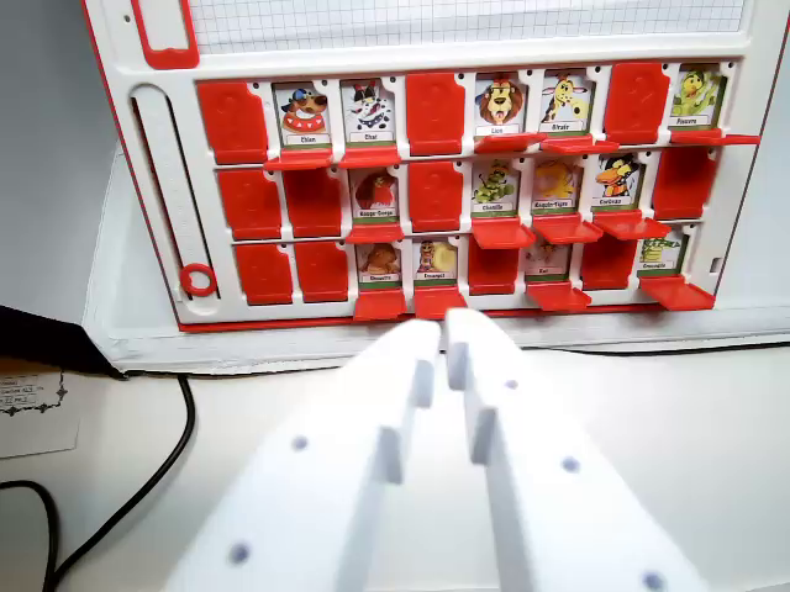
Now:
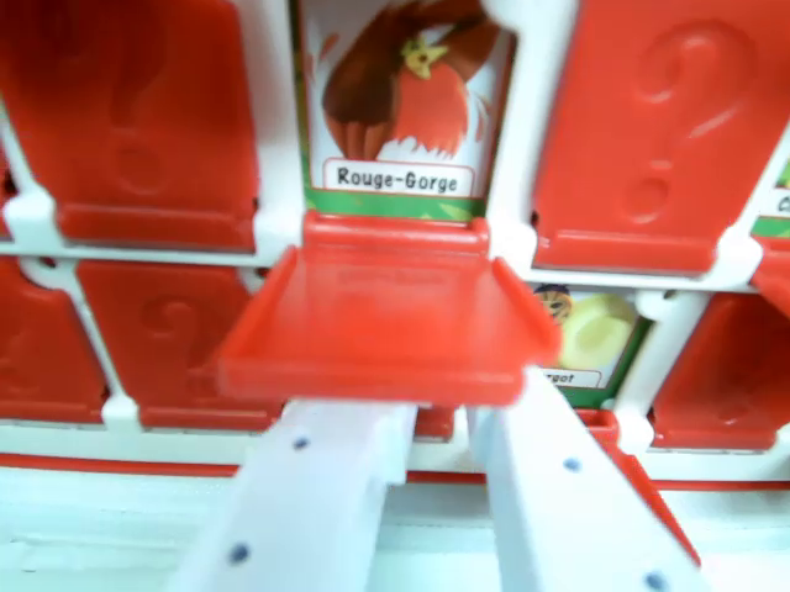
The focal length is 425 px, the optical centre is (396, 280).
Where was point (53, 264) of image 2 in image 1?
[284, 245]
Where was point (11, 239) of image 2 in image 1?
[279, 236]
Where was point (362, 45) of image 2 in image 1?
[364, 183]
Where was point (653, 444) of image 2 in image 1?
[470, 293]
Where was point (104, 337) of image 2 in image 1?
[297, 265]
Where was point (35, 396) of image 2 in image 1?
[271, 290]
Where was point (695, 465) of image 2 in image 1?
[490, 301]
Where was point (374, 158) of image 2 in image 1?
[369, 208]
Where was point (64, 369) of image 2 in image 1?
[283, 278]
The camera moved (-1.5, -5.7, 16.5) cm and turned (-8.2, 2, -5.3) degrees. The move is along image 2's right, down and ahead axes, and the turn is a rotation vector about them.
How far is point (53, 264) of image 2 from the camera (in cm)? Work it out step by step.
Match in image 1: (284, 245)
Lens distortion: small
With the camera's turn undone = (284, 245) rotated by (8.2, -2, 5.3) degrees = (272, 171)
Parallax in x = 272 - 53 = 219 px
Pixels from centre = 272 - 396 = -124 px
Depth = (focal length * move right - pixels from centre * move ahead) / parallax = (425 * (-1.5) - (-124) * 16.5) / 219 = (-637.5 - (-2046)) / 219 = 1408.5 / 219 = 6.4 cm
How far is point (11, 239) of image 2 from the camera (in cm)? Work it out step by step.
Match in image 1: (279, 236)
Lens distortion: small
With the camera's turn undone = (279, 236) rotated by (8.2, -2, 5.3) degrees = (267, 161)
Parallax in x = 267 - 11 = 256 px
Pixels from centre = 267 - 396 = -129 px
Depth = (focal length * move right - pixels from centre * move ahead) / parallax = (425 * (-1.5) - (-129) * 16.5) / 256 = (-637.5 - (-2128.5)) / 256 = 1491 / 256 = 5.8 cm
